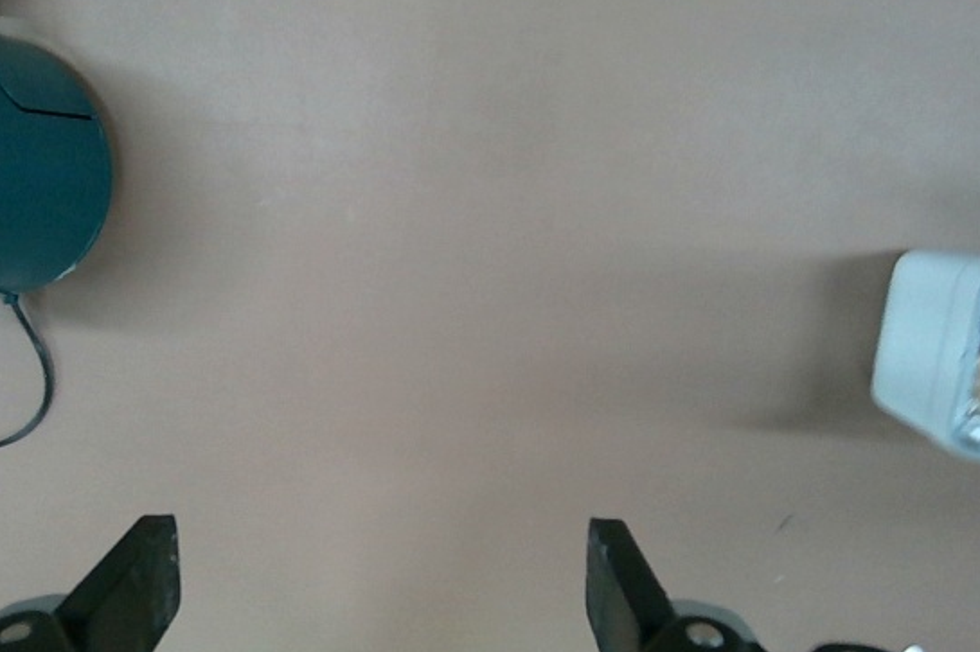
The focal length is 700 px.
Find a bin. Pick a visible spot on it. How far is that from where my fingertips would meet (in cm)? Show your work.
Where the fingertips would meet: pixel (382, 563), depth ≈ 16.4 cm
Bin: pixel (926, 338), depth ≈ 54.1 cm
Forward = object depth − fingertip depth = 54.1 − 16.4 = 37.7 cm
Right of the fingertips ≈ 40.3 cm
Down from the fingertips ≈ -3.2 cm
Distance = √(forward² + right² + down²) = √(37.7² + 40.3² + (-3.2)²) = 55.3 cm
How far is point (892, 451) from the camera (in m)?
0.63
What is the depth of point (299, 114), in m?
0.61
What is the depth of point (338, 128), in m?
0.61
